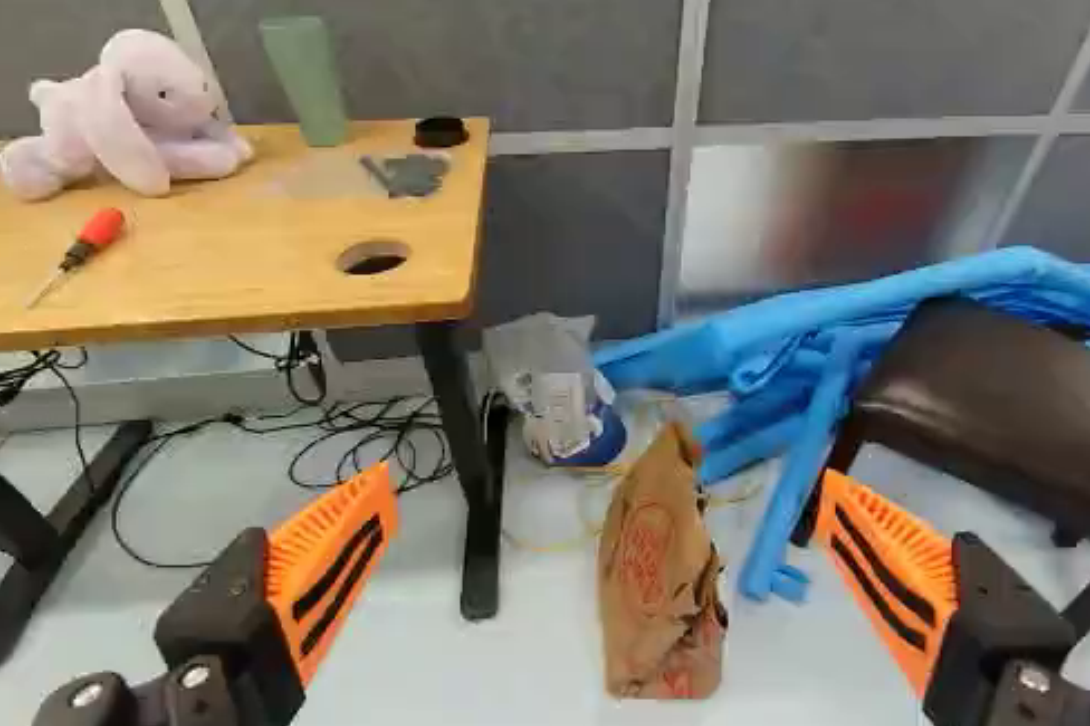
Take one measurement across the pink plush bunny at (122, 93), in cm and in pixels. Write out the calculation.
Physical size ≈ 18.7 cm
Endpoints: (120, 32), (126, 186)
Size in pixels = √((126 - 120)² + (186 - 32)²) = 154 px
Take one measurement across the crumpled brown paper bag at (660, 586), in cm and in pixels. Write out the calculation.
Physical size ≈ 41.9 cm
Endpoints: (649, 442), (669, 698)
Size in pixels = √((669 - 649)² + (698 - 442)²) = 257 px
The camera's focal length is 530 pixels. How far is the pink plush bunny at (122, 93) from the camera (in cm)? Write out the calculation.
Distance from the camera = focal length · physical size / size in pixels = 530 · 18.7 / 154 = 64.4 cm
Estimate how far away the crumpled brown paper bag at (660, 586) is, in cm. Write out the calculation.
Distance from the camera = focal length · physical size / size in pixels = 530 · 41.9 / 257 = 86.4 cm
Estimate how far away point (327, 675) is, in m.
0.911
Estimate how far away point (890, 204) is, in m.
1.255
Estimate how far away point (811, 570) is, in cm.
106.8
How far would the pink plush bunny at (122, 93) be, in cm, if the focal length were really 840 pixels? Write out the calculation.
Distance from the camera = focal length · physical size / size in pixels = 840 · 18.7 / 154 = 102.0 cm
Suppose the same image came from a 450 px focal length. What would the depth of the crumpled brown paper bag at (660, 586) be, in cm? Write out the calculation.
Distance from the camera = focal length · physical size / size in pixels = 450 · 41.9 / 257 = 73.4 cm
